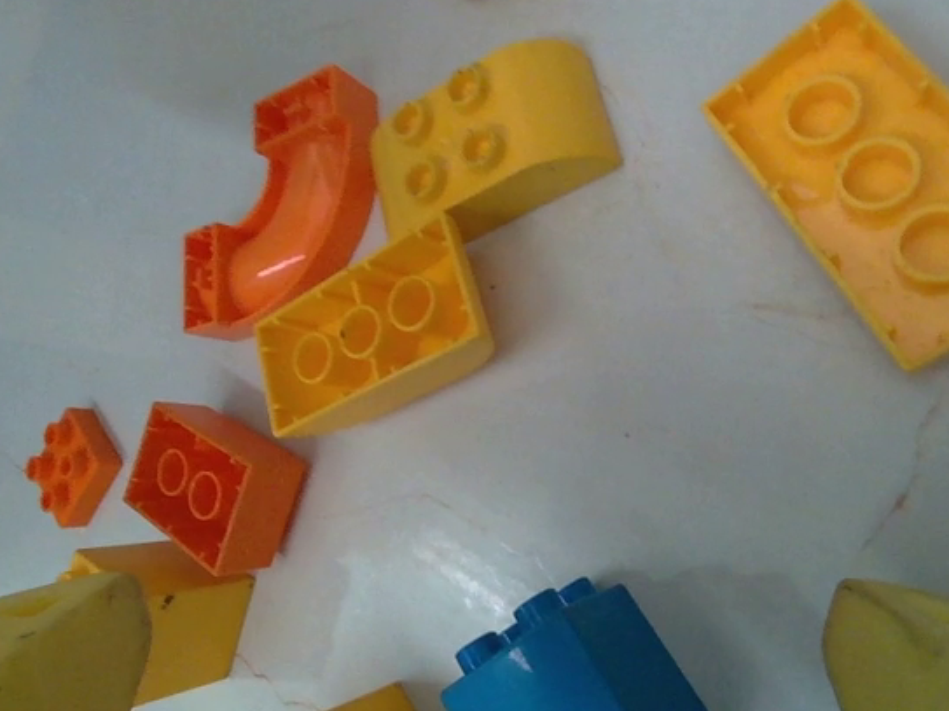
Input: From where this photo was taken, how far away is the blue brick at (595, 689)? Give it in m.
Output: 0.113 m
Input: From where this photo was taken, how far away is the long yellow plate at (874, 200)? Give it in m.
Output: 0.121 m
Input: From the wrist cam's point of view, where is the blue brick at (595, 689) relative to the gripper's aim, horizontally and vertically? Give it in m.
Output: 0.018 m to the right and 0.027 m down
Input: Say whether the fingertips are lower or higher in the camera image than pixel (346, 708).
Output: higher
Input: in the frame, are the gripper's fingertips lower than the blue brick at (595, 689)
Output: no
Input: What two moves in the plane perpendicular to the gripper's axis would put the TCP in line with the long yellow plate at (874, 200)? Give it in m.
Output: 0.069 m to the right and 0.044 m up
